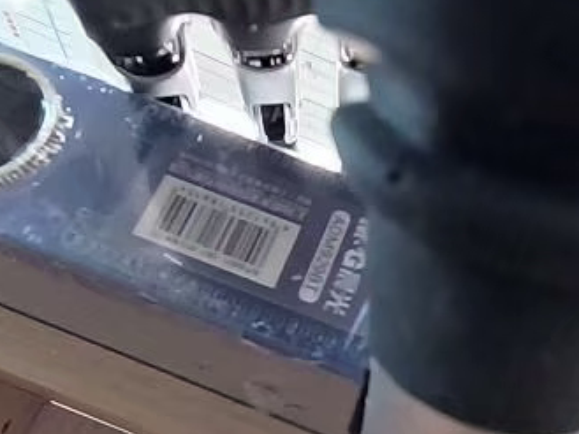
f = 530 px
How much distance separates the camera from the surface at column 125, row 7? 3.6 in
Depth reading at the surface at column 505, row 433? 2.1 in
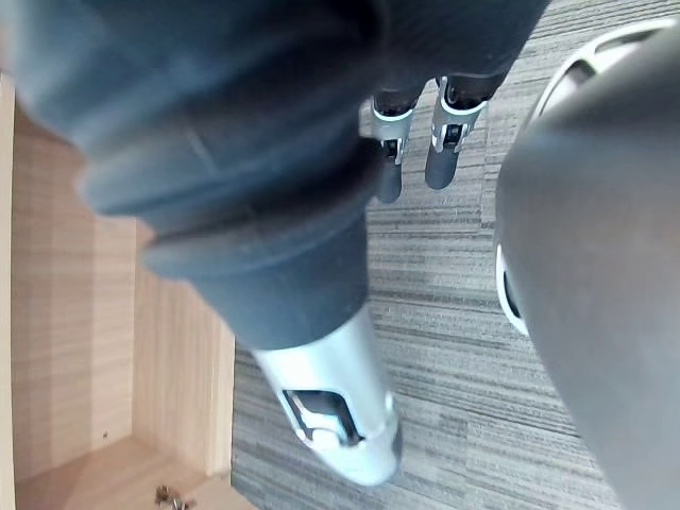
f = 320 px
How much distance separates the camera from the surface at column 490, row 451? 20.6 in
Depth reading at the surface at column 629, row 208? 3.6 in
